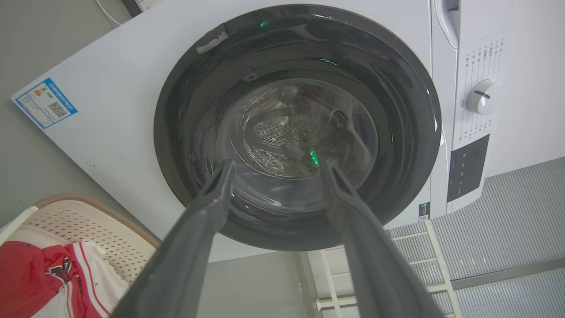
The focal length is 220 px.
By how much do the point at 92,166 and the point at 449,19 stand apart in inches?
28.02

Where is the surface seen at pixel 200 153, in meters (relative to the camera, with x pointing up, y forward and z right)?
(-0.003, 0.399, -0.149)

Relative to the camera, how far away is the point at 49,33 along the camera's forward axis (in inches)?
19.99

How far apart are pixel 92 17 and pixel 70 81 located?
49.3cm

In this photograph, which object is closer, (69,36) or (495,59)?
(495,59)

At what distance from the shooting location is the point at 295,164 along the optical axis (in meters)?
0.500

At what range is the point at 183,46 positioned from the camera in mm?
312

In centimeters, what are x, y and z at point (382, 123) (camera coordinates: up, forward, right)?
(4.9, 36.7, 17.1)

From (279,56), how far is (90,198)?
0.394 metres

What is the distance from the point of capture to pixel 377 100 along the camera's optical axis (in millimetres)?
342

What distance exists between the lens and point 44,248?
1.169ft

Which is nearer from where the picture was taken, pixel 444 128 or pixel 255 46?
pixel 255 46

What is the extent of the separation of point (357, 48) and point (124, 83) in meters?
0.370

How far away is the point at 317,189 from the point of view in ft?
1.646

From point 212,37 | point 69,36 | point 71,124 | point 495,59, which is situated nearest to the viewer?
point 212,37

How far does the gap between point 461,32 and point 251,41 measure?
1.023 feet

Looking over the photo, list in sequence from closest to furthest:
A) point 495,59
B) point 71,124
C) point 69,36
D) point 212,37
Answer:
point 212,37 → point 495,59 → point 71,124 → point 69,36

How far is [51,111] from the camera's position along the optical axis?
0.388 meters

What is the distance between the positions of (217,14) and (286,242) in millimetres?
469

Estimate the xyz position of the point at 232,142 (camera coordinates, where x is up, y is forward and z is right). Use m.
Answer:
(0.020, 0.438, -0.098)

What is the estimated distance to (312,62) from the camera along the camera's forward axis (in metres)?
0.313

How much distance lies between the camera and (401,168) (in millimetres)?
399

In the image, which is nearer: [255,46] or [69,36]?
[255,46]
